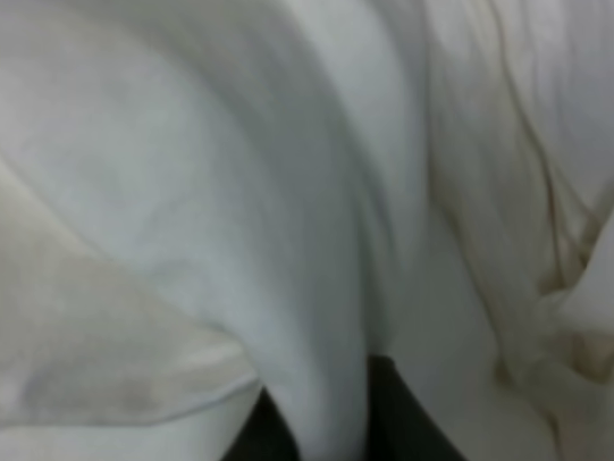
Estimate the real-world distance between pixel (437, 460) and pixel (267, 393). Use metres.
About 0.030 meters
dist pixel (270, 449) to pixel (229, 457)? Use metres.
About 0.005 meters
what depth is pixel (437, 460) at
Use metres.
About 0.089 meters
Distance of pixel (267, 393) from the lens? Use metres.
About 0.107 meters
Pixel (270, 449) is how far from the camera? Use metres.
About 0.092 meters
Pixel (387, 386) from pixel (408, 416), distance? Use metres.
About 0.009 meters
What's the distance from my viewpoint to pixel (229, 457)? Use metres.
About 0.091 meters
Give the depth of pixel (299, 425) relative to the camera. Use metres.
About 0.099 meters
